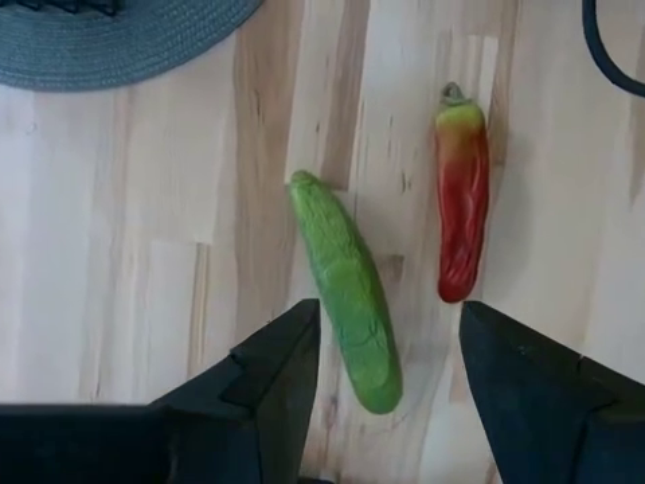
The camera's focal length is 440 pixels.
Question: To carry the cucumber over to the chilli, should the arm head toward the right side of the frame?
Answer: yes

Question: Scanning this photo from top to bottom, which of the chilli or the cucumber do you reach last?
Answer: the cucumber

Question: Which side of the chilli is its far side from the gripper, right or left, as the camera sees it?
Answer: right

